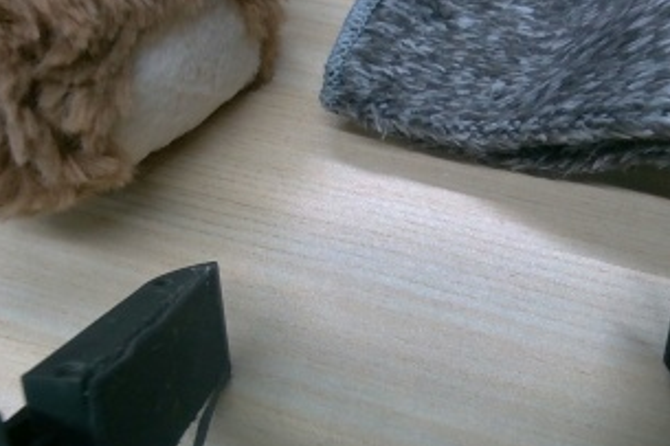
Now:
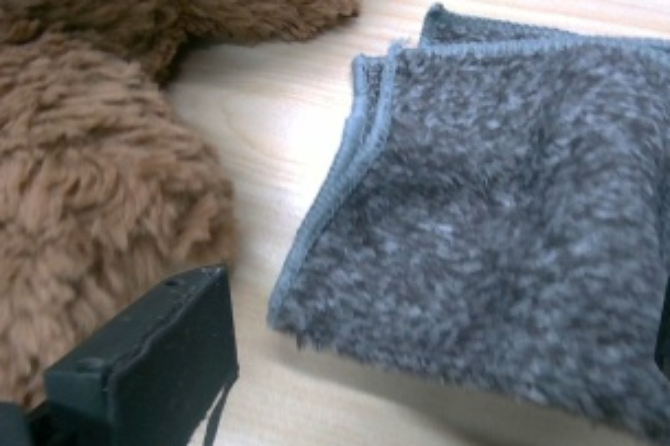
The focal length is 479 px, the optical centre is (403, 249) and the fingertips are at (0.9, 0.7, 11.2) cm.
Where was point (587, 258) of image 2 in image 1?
out of view
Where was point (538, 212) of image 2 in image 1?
out of view
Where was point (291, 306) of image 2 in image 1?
[353, 67]
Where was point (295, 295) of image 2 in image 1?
[358, 56]
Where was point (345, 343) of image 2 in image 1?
[418, 114]
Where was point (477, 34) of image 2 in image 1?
out of view
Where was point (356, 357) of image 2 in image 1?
[432, 128]
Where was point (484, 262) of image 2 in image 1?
[575, 36]
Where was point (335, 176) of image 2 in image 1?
out of view
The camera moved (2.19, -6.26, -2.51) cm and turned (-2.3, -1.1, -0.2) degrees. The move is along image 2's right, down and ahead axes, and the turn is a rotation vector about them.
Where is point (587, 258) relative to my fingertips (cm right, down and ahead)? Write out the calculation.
In image 1: out of view, so can't triangulate
Depth: about 12.5 cm
Right of the camera = (x - centre x) * depth / focal length = (587 - 403) * 12.5 / 479 = 4.8 cm
Down from the camera = (y - centre y) * depth / focal length = (258 - 249) * 12.5 / 479 = 0.2 cm
Offset = (right, down, depth) - fingertips = (4.8, 0.2, 12.5) - (0.9, 0.7, 11.2) = (3.9, -0.5, 1.3) cm
Between the fingers? maybe
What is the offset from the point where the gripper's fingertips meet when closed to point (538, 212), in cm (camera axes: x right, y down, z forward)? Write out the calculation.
In image 1: out of view, so can't triangulate
Depth: about 14.4 cm
Right of the camera = (x - centre x) * depth / focal length = (538 - 403) * 14.4 / 479 = 4.1 cm
Down from the camera = (y - centre y) * depth / focal length = (212 - 249) * 14.4 / 479 = -1.1 cm
Offset = (right, down, depth) - fingertips = (4.1, -1.1, 14.4) - (0.9, 0.7, 11.2) = (3.2, -1.8, 3.2) cm
Between the fingers? no
